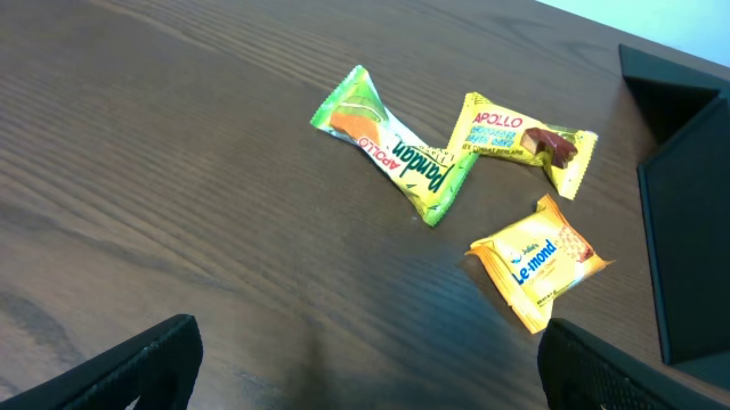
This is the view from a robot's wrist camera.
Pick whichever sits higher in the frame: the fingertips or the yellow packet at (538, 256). the yellow packet at (538, 256)
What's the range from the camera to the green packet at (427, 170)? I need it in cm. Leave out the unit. 24.0
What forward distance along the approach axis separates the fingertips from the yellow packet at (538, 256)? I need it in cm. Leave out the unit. 11.3
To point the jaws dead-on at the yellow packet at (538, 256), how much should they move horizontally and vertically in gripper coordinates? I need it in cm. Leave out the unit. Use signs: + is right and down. (10.1, 5.1)
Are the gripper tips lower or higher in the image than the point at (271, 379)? higher
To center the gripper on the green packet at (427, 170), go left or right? right
